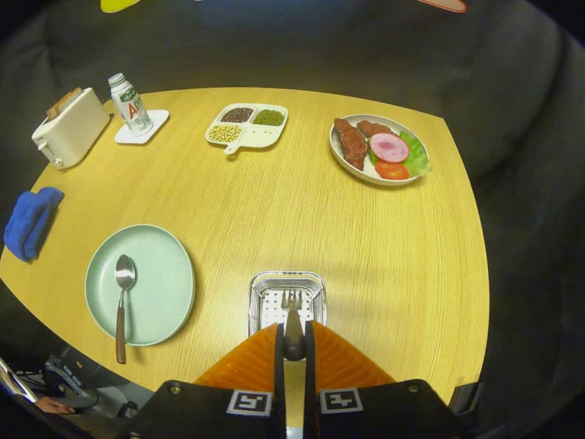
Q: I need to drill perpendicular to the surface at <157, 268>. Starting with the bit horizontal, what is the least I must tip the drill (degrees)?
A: 84 degrees.
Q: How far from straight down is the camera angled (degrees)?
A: 29 degrees.
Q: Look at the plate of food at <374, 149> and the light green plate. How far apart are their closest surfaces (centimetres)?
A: 29.5cm.
